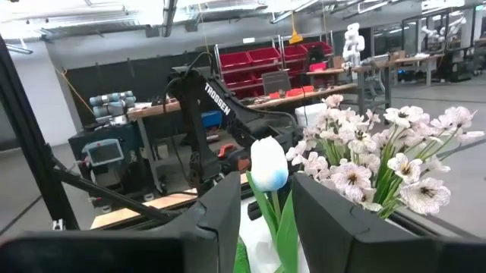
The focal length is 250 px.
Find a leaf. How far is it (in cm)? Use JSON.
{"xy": [263, 204], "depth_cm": 22.8}
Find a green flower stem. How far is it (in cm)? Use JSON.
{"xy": [277, 211], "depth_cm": 22.0}
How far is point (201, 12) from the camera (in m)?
4.596
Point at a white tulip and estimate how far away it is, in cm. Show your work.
Position in the image: (269, 160)
Endpoints: (264, 138), (272, 190)
Size in the image = sqrt((272 - 264)^2 + (190 - 138)^2) = 53 px
Actual size: about 4.7 cm
Distance = focal length * actual size / size in the image = 250 * 4.7 / 53 = 22.2 cm
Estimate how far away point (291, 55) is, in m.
4.269
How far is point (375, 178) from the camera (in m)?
0.296
